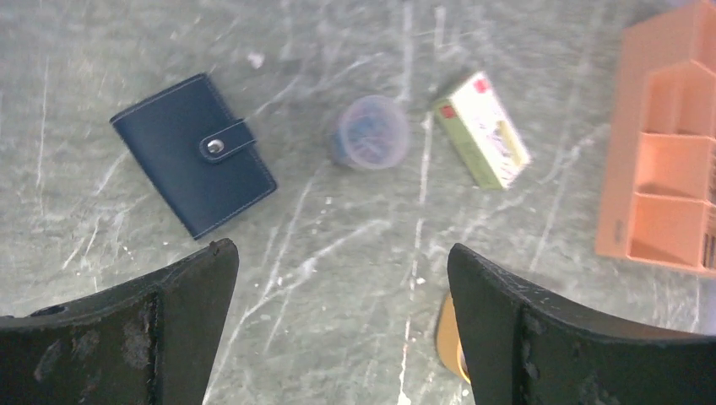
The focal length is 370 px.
Q: Does the card holder seen at (185, 137) stretch wider than 10cm?
A: no
Q: How far back from the lens is the card holder seen at (185, 137), in cm? No need to be exact.
A: Looks like 27cm.
